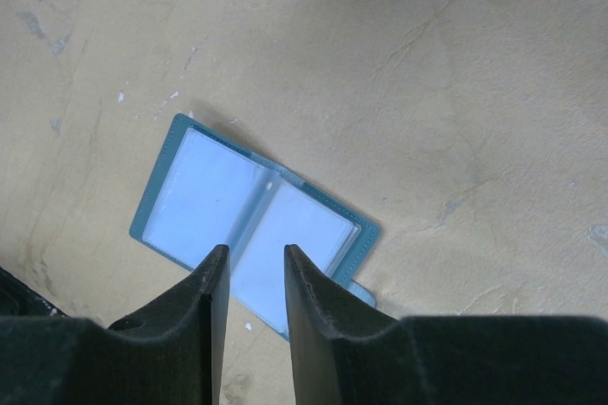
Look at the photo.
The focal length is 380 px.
* **the blue wallet near (223, 197) forward separation from the fingertips along the gripper's axis:** 3.5 in
* **L/R of the blue wallet near (223, 197) w.r.t. gripper:** left
